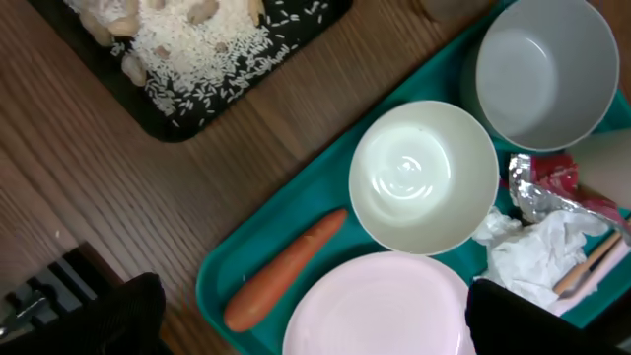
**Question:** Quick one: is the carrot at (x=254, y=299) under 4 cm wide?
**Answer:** Yes

